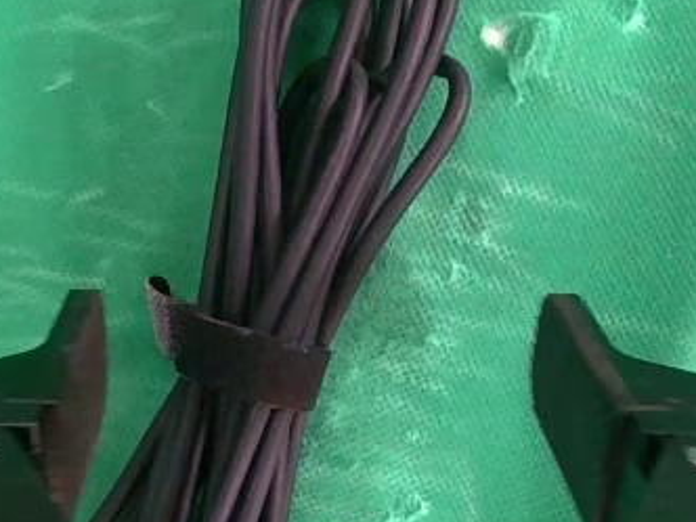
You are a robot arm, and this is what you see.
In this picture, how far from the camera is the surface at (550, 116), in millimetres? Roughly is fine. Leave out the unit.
178

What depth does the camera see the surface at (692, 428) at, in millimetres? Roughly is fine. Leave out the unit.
125

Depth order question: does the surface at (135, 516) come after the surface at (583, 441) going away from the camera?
yes

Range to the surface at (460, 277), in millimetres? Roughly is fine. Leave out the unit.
179

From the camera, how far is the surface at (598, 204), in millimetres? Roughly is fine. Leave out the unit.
180

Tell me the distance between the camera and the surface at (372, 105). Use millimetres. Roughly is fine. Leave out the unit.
157

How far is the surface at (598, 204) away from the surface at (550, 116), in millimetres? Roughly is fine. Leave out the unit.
19

